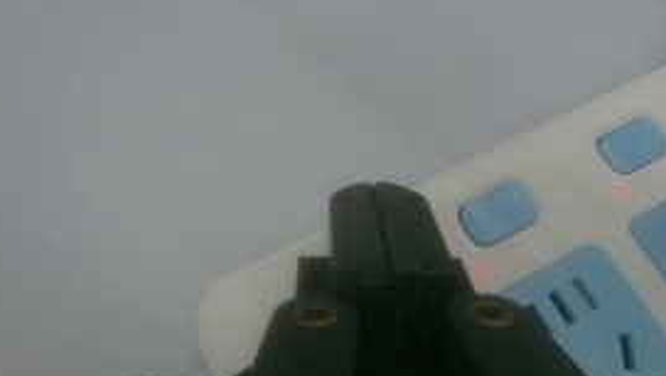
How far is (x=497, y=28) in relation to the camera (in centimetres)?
19.2

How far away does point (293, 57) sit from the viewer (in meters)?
0.184

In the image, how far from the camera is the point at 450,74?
18.3cm

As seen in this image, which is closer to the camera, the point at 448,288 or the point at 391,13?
the point at 448,288

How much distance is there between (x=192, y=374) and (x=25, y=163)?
0.085 meters

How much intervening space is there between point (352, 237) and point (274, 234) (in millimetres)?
73

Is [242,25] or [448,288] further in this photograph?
[242,25]

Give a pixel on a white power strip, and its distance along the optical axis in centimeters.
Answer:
(664,266), 12.4 centimeters

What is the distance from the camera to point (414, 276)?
7.8 cm

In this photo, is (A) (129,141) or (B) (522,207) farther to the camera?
(A) (129,141)

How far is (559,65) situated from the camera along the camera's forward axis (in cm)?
18.6

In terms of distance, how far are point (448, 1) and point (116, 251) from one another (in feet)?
0.468

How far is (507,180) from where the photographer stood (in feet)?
0.434

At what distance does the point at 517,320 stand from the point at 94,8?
182 mm

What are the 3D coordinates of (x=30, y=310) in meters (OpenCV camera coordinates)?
(-0.084, 0.034, 0.146)

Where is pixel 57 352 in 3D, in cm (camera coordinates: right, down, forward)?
(-7.4, 4.4, 14.2)

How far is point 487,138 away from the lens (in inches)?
6.82

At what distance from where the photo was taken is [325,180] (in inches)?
6.51
